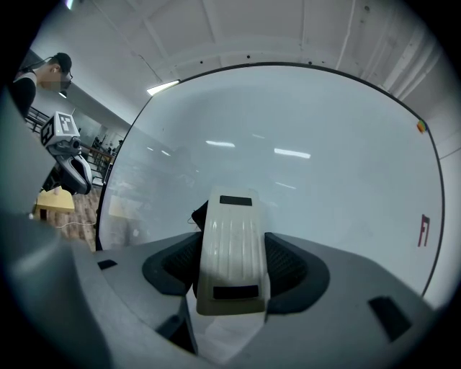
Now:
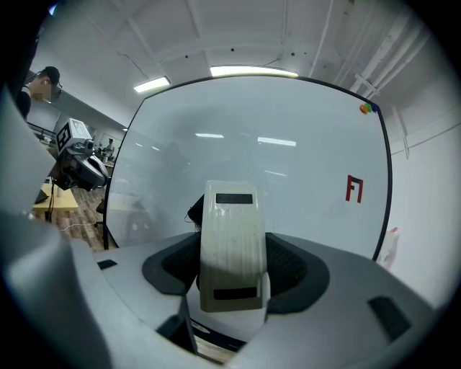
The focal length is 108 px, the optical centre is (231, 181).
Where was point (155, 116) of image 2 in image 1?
[161, 112]
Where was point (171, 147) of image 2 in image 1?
[178, 155]
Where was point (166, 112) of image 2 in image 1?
[175, 106]
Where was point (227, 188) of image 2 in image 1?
moved
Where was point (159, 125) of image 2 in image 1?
[164, 123]
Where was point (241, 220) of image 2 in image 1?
moved
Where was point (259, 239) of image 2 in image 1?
on the gripper
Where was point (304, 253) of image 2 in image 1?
on the gripper
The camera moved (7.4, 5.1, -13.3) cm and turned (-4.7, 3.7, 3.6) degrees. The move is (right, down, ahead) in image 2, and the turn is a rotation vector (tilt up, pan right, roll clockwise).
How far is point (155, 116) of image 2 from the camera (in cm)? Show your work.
Match in image 1: (161, 112)
Lens distortion: too large to triangulate
Depth ≈ 40.5 cm
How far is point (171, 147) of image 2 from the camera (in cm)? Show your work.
Match in image 1: (178, 155)
Lens distortion: too large to triangulate
Depth ≈ 32.4 cm
